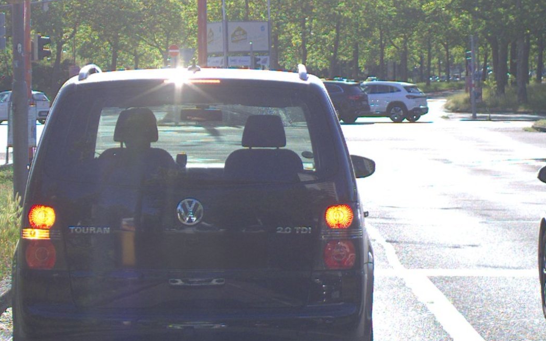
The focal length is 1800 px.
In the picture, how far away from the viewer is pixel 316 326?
26.2 feet

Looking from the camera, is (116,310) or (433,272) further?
(433,272)

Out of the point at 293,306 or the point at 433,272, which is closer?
the point at 293,306

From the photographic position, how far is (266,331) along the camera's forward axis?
8000 millimetres

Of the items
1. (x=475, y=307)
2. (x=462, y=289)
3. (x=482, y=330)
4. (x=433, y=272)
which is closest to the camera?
(x=482, y=330)

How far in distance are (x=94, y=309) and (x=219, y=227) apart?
666 millimetres

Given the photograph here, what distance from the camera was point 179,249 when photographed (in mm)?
8072

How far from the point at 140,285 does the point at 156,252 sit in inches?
6.5

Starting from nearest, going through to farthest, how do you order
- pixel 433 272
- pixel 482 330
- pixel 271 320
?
pixel 271 320, pixel 482 330, pixel 433 272

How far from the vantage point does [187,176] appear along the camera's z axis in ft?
32.3

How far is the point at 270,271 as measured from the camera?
26.4ft

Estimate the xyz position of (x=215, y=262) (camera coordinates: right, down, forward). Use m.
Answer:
(-0.26, 0.41, 8.07)

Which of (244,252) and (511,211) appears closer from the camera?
(244,252)

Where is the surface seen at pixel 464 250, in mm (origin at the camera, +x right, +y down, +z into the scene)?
(1853, 764, 17423)

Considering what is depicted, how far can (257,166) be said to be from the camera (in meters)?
9.45

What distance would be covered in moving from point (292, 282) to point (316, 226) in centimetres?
28

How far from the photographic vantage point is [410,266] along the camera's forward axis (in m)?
15.6

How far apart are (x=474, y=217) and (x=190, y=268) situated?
47.4ft

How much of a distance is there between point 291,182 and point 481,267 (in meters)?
7.91

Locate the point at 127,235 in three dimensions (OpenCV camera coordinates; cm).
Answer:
(-65, 29, 799)

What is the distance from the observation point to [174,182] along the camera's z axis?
9689mm

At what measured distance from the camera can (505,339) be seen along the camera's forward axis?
11.2 metres

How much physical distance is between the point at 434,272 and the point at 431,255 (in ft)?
5.51
